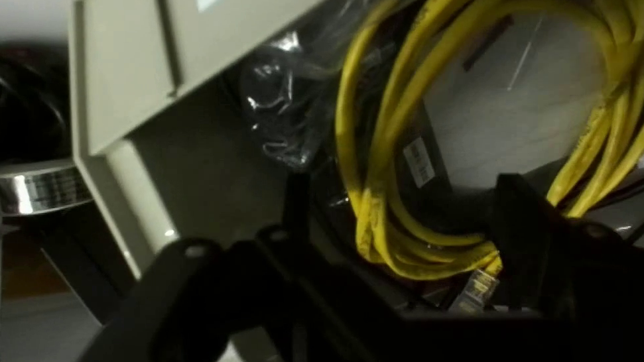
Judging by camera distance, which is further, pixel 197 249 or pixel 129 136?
pixel 129 136

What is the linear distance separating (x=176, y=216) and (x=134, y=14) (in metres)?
0.058

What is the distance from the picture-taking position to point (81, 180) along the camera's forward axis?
21.4 centimetres

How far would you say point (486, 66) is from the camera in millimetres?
161

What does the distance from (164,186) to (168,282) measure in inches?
2.08

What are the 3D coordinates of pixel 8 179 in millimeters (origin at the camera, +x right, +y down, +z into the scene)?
(-129, -1, 203)

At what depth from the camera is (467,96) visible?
168 mm

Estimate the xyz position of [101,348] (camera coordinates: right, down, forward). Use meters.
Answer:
(-0.037, 0.028, 0.081)

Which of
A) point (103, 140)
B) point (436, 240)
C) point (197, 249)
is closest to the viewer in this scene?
point (197, 249)

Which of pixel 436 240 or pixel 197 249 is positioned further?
pixel 436 240

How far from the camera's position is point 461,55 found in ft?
0.529

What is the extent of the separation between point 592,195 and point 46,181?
21.0cm

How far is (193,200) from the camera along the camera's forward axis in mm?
153

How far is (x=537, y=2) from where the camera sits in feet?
0.443

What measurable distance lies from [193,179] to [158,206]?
0.017 metres

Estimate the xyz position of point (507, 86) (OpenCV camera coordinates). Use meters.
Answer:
(0.062, -0.032, 0.162)

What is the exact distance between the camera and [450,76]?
0.545 feet

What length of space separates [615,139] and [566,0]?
45 mm

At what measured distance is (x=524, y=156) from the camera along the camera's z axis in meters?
0.170

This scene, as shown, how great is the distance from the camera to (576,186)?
0.165 m

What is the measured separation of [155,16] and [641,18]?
0.130 m

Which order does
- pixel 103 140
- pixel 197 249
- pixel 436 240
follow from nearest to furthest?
pixel 197 249
pixel 103 140
pixel 436 240

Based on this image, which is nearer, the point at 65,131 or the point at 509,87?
the point at 509,87
